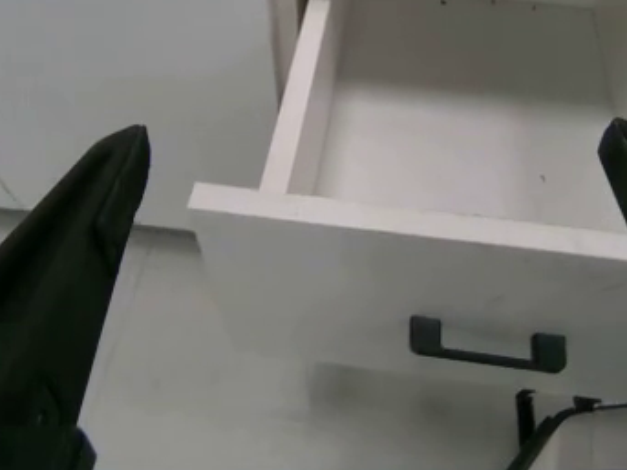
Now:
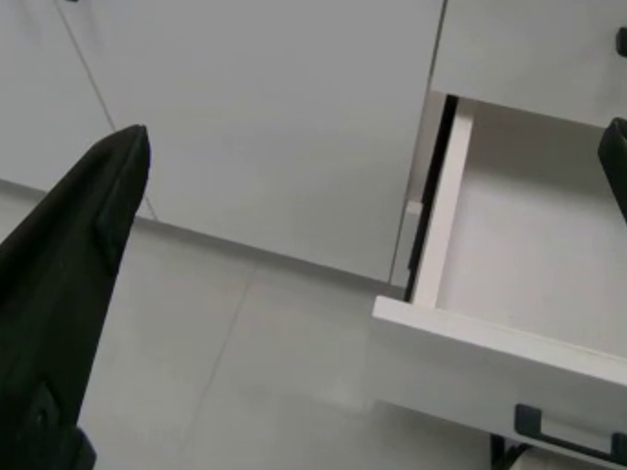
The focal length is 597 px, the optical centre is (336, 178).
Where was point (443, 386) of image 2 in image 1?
[318, 309]
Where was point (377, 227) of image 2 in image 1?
[259, 166]
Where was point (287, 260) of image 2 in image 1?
[184, 237]
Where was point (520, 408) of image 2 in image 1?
[415, 321]
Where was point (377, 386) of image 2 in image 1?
[246, 328]
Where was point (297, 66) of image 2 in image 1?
out of view
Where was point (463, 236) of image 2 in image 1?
[347, 151]
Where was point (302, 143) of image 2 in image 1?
[143, 62]
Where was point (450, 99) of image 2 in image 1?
out of view
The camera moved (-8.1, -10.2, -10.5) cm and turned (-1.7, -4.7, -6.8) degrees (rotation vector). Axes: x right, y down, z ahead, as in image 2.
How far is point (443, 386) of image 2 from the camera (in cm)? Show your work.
In image 1: (318, 309)
Lens distortion: small
With the camera's turn undone = (318, 309) rotated by (1.7, 4.7, 6.8) degrees = (353, 290)
Shift in y = 290 - 386 = -96 px
Pixels from centre = 290 - 178 = 112 px
Depth = (focal length * move down - pixels from centre * move ahead) / shift = (597 * (-10.2) - 112 * (-10.5)) / (-96) = (-6089.4 - (-1176)) / (-96) = -4913.4 / (-96) = 51.2 cm
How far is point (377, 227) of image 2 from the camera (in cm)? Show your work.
In image 1: (259, 166)
Lens distortion: small
With the camera's turn undone = (259, 166) rotated by (1.7, 4.7, 6.8) degrees = (311, 142)
Shift in y = 142 - 227 = -85 px
Pixels from centre = 142 - 178 = -36 px
Depth = (focal length * move down - pixels from centre * move ahead) / shift = (597 * (-10.2) - (-36) * (-10.5)) / (-85) = (-6089.4 - 378) / (-85) = -6467.4 / (-85) = 76.1 cm
